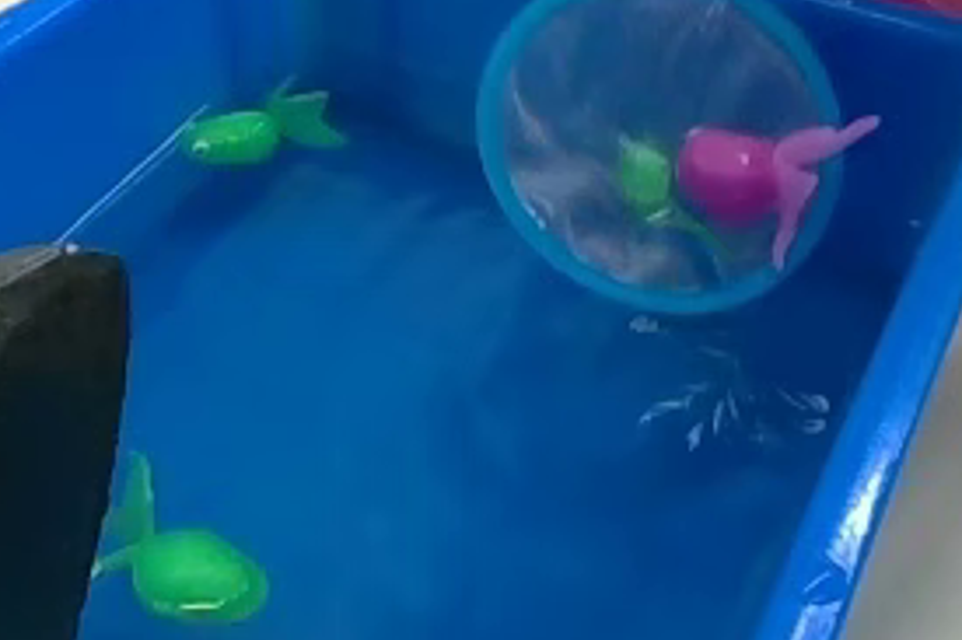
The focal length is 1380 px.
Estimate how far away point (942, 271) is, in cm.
23.9
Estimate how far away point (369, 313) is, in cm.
31.1
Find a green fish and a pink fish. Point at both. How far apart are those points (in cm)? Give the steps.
Green fish: pixel (187, 575), depth ≈ 24.1 cm
Pink fish: pixel (739, 176), depth ≈ 28.8 cm
Gap across the image ≈ 12.9 cm
Depth gap = 28.8 - 24.1 = 4.7 cm
Total distance = sqrt(gap across the image^2 + depth gap^2) = sqrt(12.9^2 + 4.7^2) = 13.7 cm
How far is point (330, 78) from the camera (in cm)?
36.5
